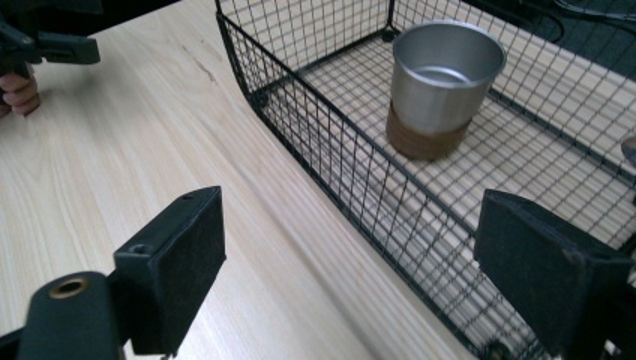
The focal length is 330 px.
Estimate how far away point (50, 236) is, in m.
0.27
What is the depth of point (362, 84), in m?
0.35
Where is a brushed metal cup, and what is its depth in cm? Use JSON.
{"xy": [449, 57], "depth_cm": 27.2}
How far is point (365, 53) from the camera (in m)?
0.38
